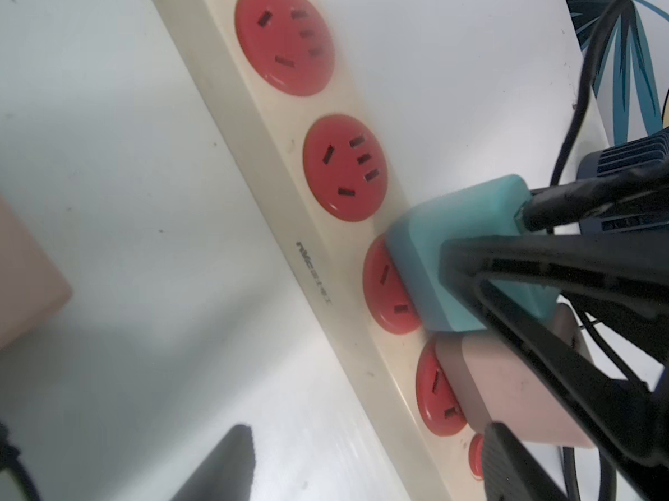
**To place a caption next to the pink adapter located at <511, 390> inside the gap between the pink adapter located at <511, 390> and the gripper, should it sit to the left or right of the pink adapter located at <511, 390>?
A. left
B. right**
A

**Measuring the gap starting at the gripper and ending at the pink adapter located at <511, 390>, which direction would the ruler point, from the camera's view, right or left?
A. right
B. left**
A

